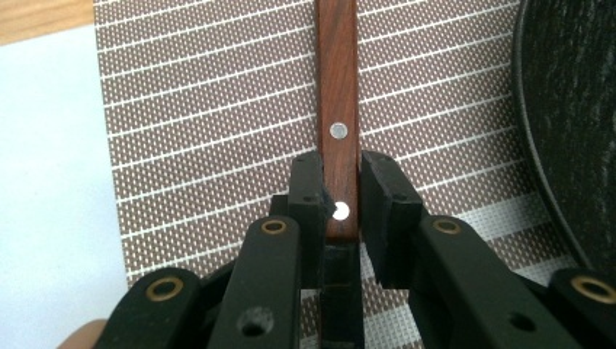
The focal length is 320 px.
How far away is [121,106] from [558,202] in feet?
0.49

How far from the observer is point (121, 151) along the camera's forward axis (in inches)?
4.59

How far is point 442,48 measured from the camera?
0.412 feet

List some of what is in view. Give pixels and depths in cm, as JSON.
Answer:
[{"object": "wooden handle", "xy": [337, 109], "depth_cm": 9.6}]

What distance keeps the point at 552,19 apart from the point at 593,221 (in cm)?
6.8

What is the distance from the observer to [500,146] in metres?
0.12

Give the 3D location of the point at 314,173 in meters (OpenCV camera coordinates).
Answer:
(0.002, 0.000, 0.086)

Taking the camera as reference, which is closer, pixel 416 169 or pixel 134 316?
pixel 134 316

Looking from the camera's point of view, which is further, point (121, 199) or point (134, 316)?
point (121, 199)

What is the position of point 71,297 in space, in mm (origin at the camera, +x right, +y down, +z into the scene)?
(-79, 41, 105)

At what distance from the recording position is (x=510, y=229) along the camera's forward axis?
0.351ft

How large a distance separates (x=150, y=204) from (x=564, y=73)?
148 millimetres

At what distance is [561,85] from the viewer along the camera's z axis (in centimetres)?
10.2

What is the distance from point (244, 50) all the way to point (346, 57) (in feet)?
0.16

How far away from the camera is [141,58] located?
0.416ft

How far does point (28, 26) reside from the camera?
146 mm

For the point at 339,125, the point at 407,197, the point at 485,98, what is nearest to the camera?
the point at 407,197

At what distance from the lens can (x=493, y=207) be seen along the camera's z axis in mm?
109
